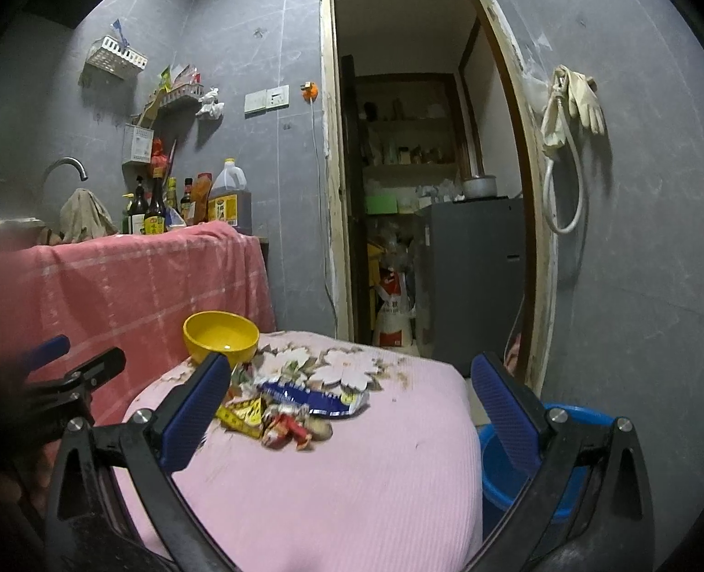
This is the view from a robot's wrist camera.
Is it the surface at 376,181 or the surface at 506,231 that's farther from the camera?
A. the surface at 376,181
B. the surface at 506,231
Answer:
A
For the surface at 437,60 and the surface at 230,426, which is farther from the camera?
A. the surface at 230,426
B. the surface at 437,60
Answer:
B
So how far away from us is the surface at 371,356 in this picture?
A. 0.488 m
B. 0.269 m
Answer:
A
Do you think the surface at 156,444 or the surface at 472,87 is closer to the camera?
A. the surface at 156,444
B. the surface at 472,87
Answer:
A
